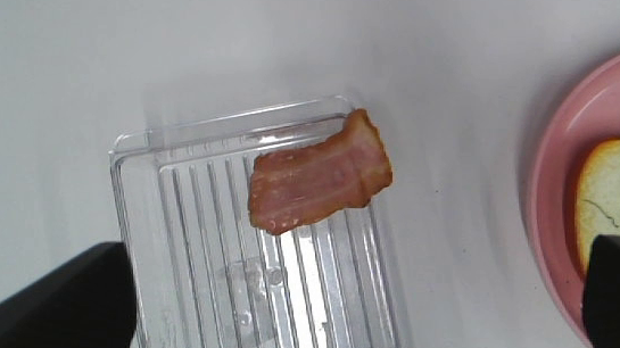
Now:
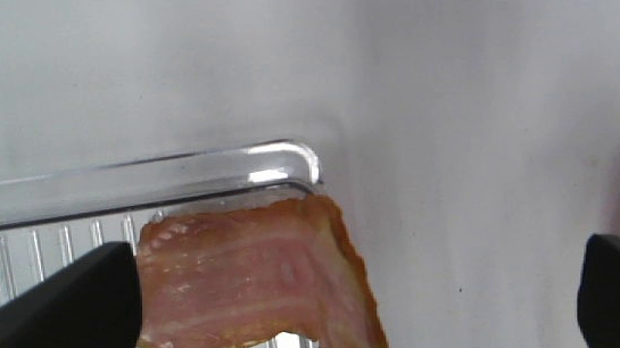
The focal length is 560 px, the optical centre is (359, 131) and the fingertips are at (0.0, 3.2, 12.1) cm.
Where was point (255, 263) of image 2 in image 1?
[320, 174]
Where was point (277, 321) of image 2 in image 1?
[333, 204]
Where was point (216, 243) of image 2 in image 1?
[297, 165]
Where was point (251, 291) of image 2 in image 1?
[318, 189]
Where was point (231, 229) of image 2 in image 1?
[305, 156]
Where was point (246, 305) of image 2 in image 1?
[316, 198]
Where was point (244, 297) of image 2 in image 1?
[314, 193]
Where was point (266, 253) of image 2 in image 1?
[326, 167]
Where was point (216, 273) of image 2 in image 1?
[298, 181]
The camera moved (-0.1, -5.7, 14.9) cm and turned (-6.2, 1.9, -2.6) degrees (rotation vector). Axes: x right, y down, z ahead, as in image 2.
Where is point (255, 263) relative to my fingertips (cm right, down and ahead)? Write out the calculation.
Match in image 1: (320, 174)
Lens distortion: small
Corrected for the turn = (320, 174) rotated by (6.2, -1.9, 2.6) degrees = (301, 111)
Shift in y = 111 − 263 = -152 px
Pixels from centre = 111 − 131 = -20 px
Depth = (focal length × move down − pixels from centre × move ahead) ÷ shift = (560 × (-5.7) − (-20) × 14.9) ÷ (-152) = (-3192 − (-298)) ÷ (-152) = -2894 ÷ (-152) = 19.0 cm
Right of the camera = (x − centre x) × depth ÷ focal length = (255 − 359) × 19.0 ÷ 560 = -3.5 cm
Down from the camera = (y − centre y) × depth ÷ focal length = (263 − 131) × 19.0 ÷ 560 = 4.5 cm
From the fingertips = (right, down, depth) − fingertips = (-3.5, 4.5, 19.0) − (0.0, 3.2, 12.1) = (-3.5, 1.3, 6.9) cm
If I closed now, would that point be between the fingertips? no
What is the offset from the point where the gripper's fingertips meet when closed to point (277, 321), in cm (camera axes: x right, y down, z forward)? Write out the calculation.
Match in image 1: (333, 204)
Lens distortion: small
Corrected for the turn = (333, 204) rotated by (6.2, -1.9, 2.6) degrees = (313, 141)
Shift in y = 141 − 321 = -180 px
Pixels from centre = 141 − 131 = 10 px
Depth = (focal length × move down − pixels from centre × move ahead) ÷ shift = (560 × (-5.7) − 10 × 14.9) ÷ (-180) = (-3192 − 149) ÷ (-180) = -3341 ÷ (-180) = 18.6 cm
Right of the camera = (x − centre x) × depth ÷ focal length = (277 − 359) × 18.6 ÷ 560 = -2.7 cm
Down from the camera = (y − centre y) × depth ÷ focal length = (321 − 131) × 18.6 ÷ 560 = 6.3 cm
From the fingertips = (right, down, depth) − fingertips = (-2.7, 6.3, 18.6) − (0.0, 3.2, 12.1) = (-2.7, 3.1, 6.5) cm
If I closed now, would that point be between the fingertips? no
